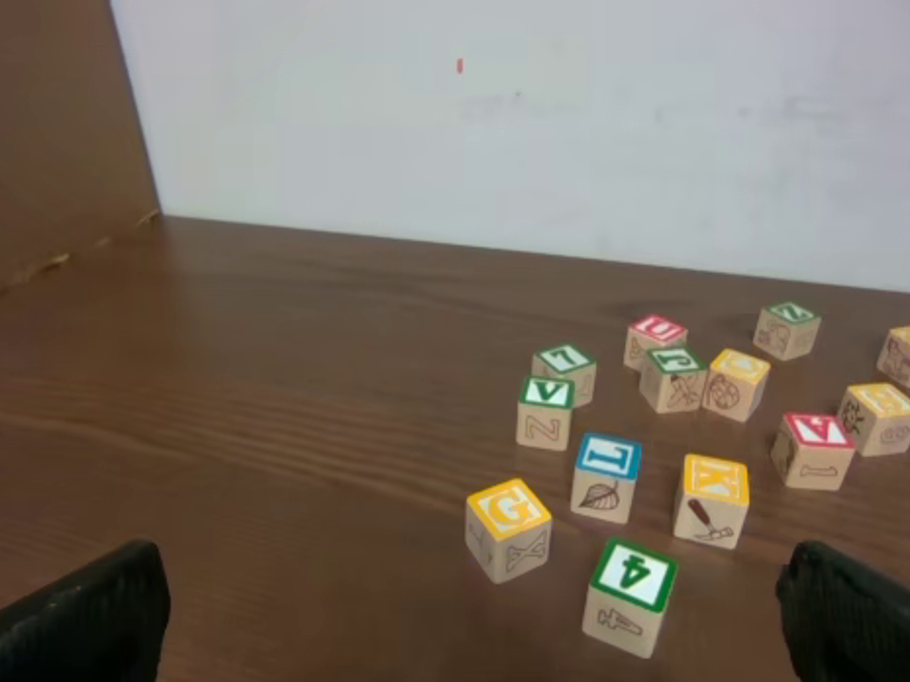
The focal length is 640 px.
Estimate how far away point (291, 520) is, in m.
0.326
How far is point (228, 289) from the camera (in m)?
0.558
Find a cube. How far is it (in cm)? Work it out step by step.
Position in the image: (632, 581)
Edges: (612, 643), (644, 548)
Span in pixels = √((644 − 612)² + (643 − 548)²) = 100 px
Real span ≈ 4.1 cm
Depth = focal length × real span / span in pixels = 640 × 4.1 / 100 = 26.2 cm
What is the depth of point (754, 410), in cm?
40.5
